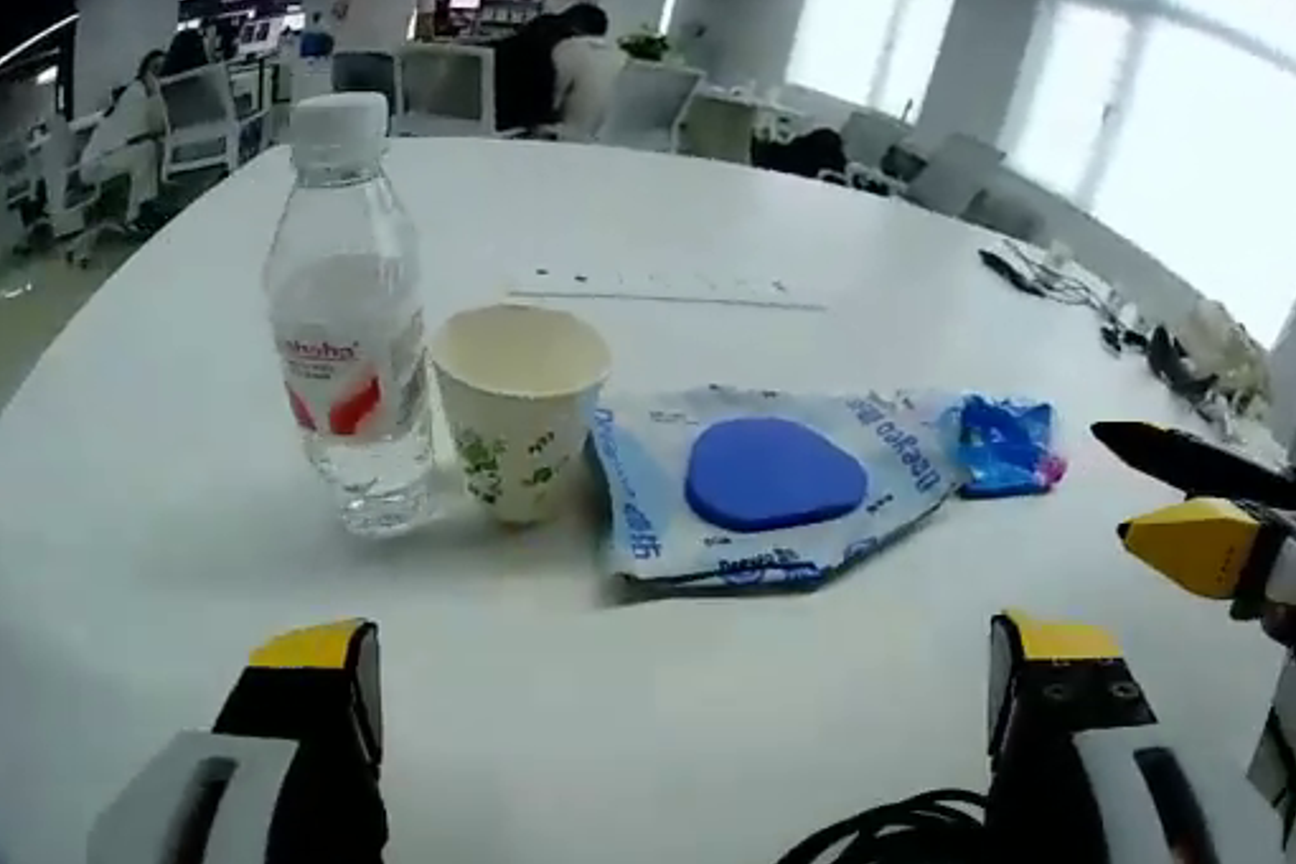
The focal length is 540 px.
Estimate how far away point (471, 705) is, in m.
0.164
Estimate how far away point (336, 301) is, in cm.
14.1
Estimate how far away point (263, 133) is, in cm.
188.4
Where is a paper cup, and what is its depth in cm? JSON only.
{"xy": [522, 369], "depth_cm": 22.6}
